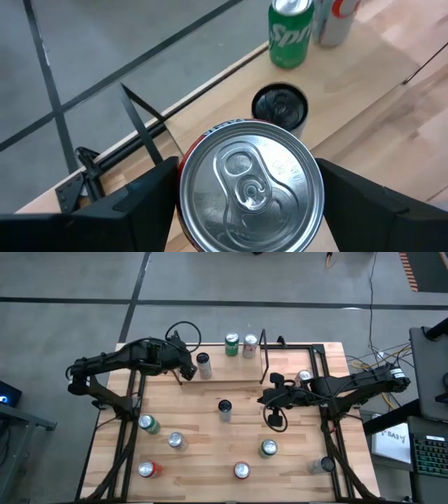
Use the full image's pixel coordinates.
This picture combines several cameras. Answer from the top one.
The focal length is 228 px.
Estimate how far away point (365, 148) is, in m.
0.384
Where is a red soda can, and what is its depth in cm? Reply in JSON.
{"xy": [248, 184], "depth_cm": 8.6}
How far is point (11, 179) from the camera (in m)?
1.443
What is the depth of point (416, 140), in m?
0.373
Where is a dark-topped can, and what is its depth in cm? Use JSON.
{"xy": [280, 107], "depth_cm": 22.3}
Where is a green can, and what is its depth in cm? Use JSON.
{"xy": [291, 31], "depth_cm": 32.0}
